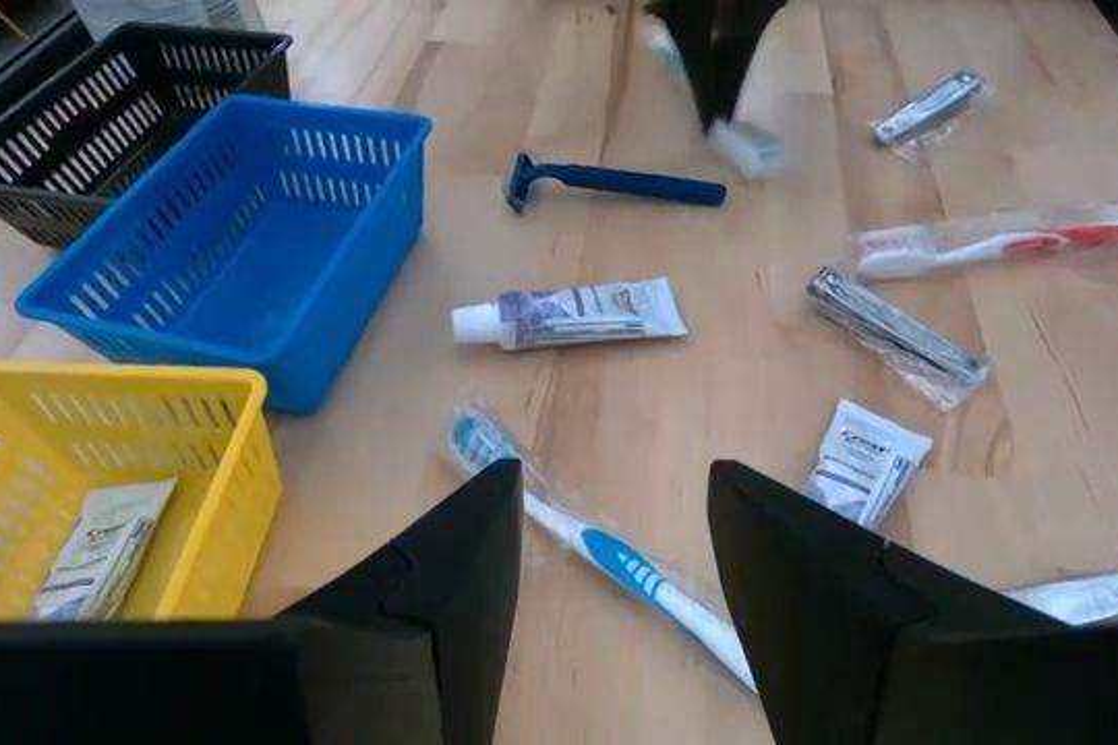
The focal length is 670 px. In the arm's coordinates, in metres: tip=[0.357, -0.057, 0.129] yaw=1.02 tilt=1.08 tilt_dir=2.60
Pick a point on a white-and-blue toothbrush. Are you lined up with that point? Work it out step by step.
White-and-blue toothbrush: pixel (481, 443)
Going straight down, the gripper lands at: (598, 722)
Error right in the picture ≈ -0.041 m
Error up in the picture ≈ 0.090 m
Picture right, in the arm's axes = (cos(yaw), sin(yaw)) = (cos(1.02), sin(1.02)) = (0.523, 0.852)
Picture up, in the arm's axes = (-sin(yaw), cos(yaw)) = (-0.852, 0.523)
Move = error right · picture right + error up · picture up = -0.041 · (0.523, 0.852) + 0.090 · (-0.852, 0.523) = (-0.098, 0.012) m
New position = tip + move = (0.357, -0.057) + (-0.098, 0.012) = (0.259, -0.045) m
Distance to move = √((-0.098)² + 0.012²) = 0.099 m
Lined up (within 0.02 m)? 0.099 ≥ 0.02, so no
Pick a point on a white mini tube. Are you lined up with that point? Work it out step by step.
White mini tube: pixel (533, 319)
Going straight down, the gripper lands at: (598, 722)
Error right in the picture ≈ -0.023 m
Error up in the picture ≈ 0.152 m
Picture right, in the arm's axes = (cos(yaw), sin(yaw)) = (cos(1.02), sin(1.02)) = (0.523, 0.852)
Picture up, in the arm's axes = (-sin(yaw), cos(yaw)) = (-0.852, 0.523)
Move = error right · picture right + error up · picture up = -0.023 · (0.523, 0.852) + 0.152 · (-0.852, 0.523) = (-0.142, 0.060) m
New position = tip + move = (0.357, -0.057) + (-0.142, 0.060) = (0.215, 0.003) m
Distance to move = √((-0.142)² + 0.060²) = 0.154 m
Lined up (within 0.02 m)? 0.154 ≥ 0.02, so no
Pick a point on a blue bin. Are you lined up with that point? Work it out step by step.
Blue bin: pixel (232, 267)
Going straight down, the gripper lands at: (598, 722)
Error right in the picture ≈ -0.175 m
Error up in the picture ≈ 0.202 m
Picture right, in the arm's axes = (cos(yaw), sin(yaw)) = (cos(1.02), sin(1.02)) = (0.523, 0.852)
Picture up, in the arm's axes = (-sin(yaw), cos(yaw)) = (-0.852, 0.523)
Move = error right · picture right + error up · picture up = -0.175 · (0.523, 0.852) + 0.202 · (-0.852, 0.523) = (-0.264, -0.043) m
New position = tip + move = (0.357, -0.057) + (-0.264, -0.043) = (0.093, -0.100) m
Distance to move = √((-0.264)² + (-0.043)²) = 0.267 m
Lined up (within 0.02 m)? 0.267 ≥ 0.02, so no
